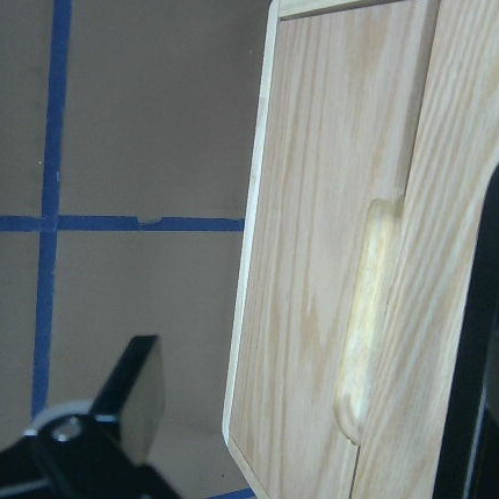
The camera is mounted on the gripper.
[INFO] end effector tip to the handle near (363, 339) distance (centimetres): 10
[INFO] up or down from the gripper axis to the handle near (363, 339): down
